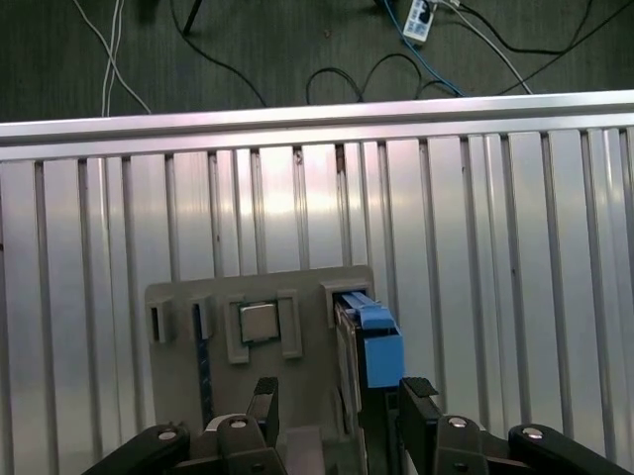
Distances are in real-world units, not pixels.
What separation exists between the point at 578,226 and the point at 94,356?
0.475m

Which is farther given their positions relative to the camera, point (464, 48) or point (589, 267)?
point (464, 48)

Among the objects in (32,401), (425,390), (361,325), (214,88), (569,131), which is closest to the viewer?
(425,390)

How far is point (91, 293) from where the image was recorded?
1.191 feet

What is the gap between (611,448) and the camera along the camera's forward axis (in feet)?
1.218

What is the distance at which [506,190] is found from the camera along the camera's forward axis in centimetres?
37.9

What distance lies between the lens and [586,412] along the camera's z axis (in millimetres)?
371

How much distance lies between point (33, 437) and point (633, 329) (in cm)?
57.2

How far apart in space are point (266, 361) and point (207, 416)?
0.224 feet

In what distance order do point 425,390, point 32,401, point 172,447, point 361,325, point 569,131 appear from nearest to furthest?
point 172,447 → point 425,390 → point 361,325 → point 32,401 → point 569,131

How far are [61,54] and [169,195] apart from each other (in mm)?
1190

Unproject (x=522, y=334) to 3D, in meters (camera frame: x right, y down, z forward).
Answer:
(0.199, 0.089, 0.373)

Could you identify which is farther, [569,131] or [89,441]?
[569,131]

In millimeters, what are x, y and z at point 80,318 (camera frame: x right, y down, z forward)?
(-215, 70, 358)

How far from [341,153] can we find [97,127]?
0.749ft

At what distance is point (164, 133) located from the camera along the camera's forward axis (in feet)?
1.218

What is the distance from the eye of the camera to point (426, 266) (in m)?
0.371

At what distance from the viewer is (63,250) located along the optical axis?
0.360 meters

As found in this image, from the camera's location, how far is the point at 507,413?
0.369 meters

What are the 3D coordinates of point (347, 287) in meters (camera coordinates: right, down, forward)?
(0.027, 0.038, 0.326)

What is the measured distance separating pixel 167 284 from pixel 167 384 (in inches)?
3.54

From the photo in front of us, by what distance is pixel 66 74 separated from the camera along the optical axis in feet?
3.957

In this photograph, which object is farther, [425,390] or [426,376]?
[426,376]
